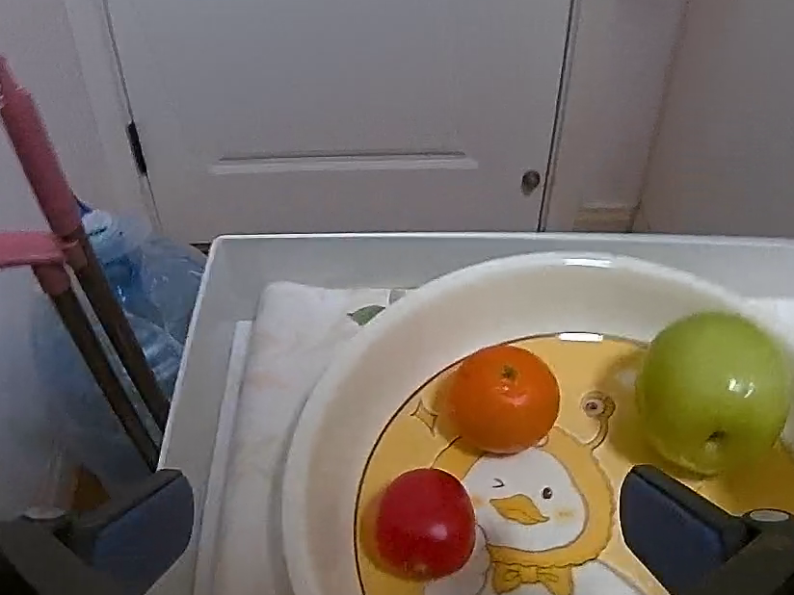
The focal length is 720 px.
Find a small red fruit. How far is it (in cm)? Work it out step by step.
Pixel: (424, 524)
Edge pixels: (425, 468), (425, 580)
Apparent span = 580 − 468 = 112 px
True span ≈ 3.3 cm
Depth = focal length × true span / apparent span = 720 × 3.3 / 112 = 21.2 cm
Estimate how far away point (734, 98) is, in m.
0.918
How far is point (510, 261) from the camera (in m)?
0.262
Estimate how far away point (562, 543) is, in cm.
21.9
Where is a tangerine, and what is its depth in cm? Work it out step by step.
Pixel: (502, 399)
Edge pixels: (449, 431), (552, 372)
Apparent span = √((552 − 449)² + (431 − 372)²) = 119 px
True span ≈ 3.9 cm
Depth = focal length × true span / apparent span = 720 × 3.9 / 119 = 23.6 cm
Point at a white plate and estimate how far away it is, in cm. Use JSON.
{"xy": [319, 417], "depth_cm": 21.6}
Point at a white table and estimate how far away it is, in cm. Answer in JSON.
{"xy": [513, 247], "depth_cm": 27.0}
